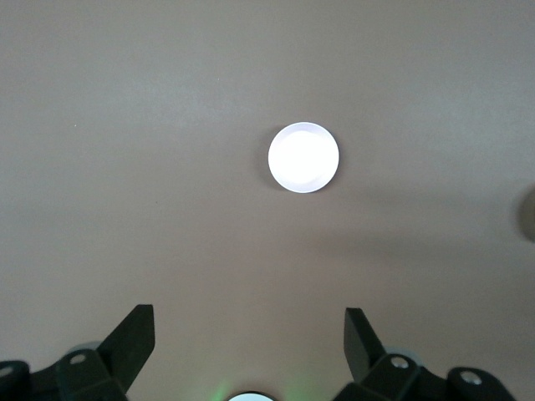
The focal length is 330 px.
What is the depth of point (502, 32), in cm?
54.3
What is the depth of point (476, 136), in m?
0.575
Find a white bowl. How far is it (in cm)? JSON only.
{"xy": [303, 157], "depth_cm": 59.8}
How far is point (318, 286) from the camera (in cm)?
64.3
